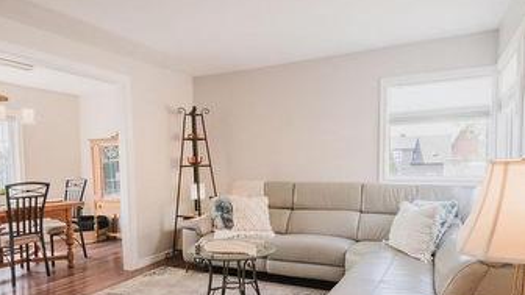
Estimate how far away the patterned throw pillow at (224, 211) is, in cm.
365.7
